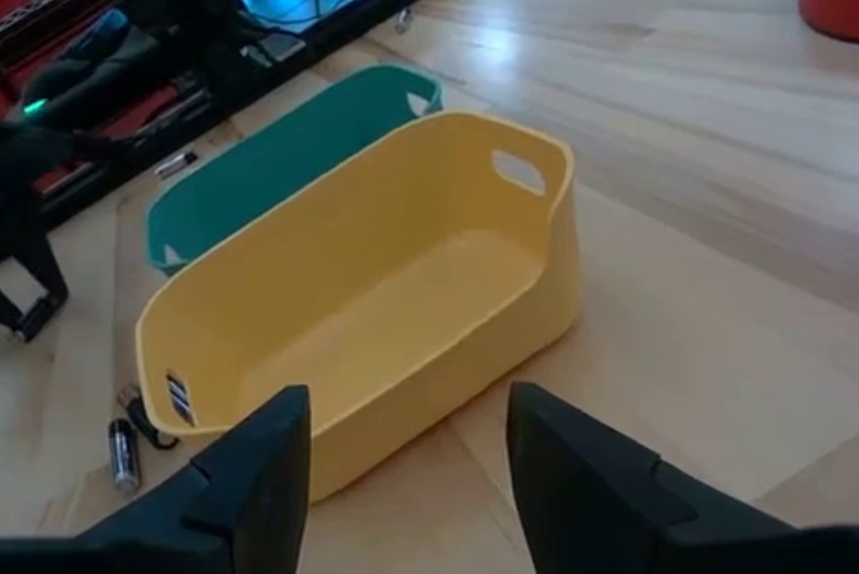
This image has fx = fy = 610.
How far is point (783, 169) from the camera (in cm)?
22.3
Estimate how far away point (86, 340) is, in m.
0.386
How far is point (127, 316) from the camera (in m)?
0.387
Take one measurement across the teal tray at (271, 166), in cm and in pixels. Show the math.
Actual size ≈ 15.9 cm
Edges: (148, 244), (423, 74)
Apparent size = √((423 − 148)² + (244 − 74)²) = 323 px
